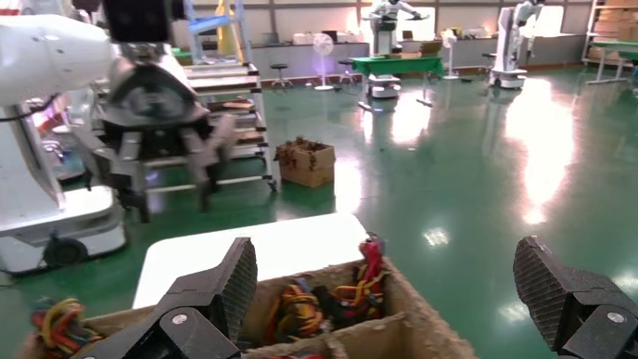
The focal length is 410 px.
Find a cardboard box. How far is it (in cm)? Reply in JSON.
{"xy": [306, 157], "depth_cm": 307.4}
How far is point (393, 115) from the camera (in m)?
5.12
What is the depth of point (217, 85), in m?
2.66
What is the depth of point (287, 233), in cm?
114.7
